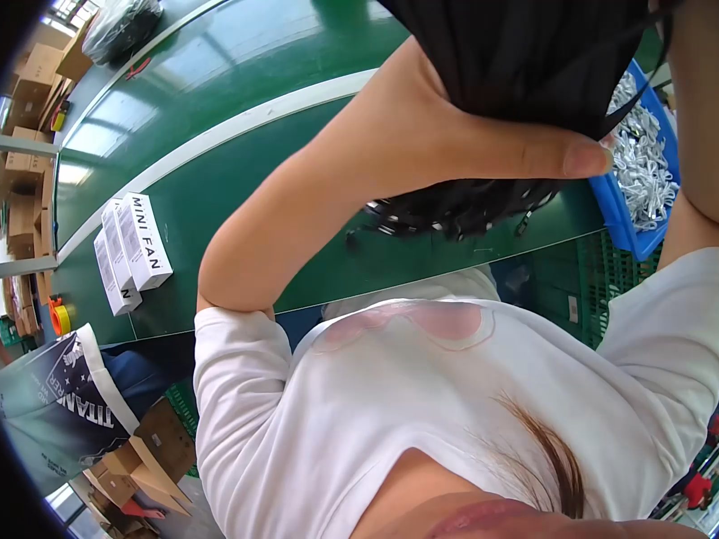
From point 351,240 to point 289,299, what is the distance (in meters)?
0.135

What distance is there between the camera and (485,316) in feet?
0.690

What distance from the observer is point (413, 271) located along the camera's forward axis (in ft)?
1.255

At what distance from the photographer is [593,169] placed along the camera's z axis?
0.202 feet

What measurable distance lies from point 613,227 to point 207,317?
0.574 m

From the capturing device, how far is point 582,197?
33.6 centimetres

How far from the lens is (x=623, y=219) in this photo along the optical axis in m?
0.263

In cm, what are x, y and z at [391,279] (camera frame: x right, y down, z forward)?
(4.4, 1.5, 38.8)

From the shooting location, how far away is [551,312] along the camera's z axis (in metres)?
0.877

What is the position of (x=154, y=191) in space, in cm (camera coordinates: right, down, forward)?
(-41.1, -14.4, 41.9)

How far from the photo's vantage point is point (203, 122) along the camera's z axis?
39.3cm

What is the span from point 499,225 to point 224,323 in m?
0.366

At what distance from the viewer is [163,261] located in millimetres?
415

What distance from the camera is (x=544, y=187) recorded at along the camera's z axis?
0.334 meters

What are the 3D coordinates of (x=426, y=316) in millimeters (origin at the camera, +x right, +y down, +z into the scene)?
(56, 40, 224)
